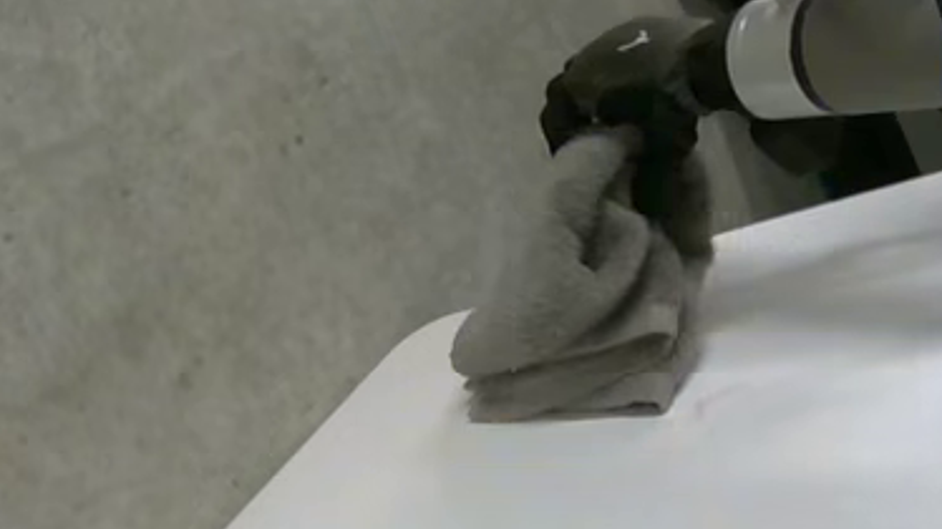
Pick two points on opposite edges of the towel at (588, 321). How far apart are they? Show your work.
True span ≈ 18.3 cm
Edges: (541, 416), (670, 156)
Span in the image = √((670 − 541)² + (416 − 156)²) = 290 px
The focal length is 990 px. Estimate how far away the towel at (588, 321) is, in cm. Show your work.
Distance from the camera = focal length × true span ÷ span in the image = 990 × 18.3 ÷ 290 = 62.5 cm
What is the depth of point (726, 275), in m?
0.686
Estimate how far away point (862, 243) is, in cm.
62.9
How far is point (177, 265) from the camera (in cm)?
76.7
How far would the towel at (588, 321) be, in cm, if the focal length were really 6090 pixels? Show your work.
Distance from the camera = focal length × true span ÷ span in the image = 6090 × 18.3 ÷ 290 = 384.3 cm
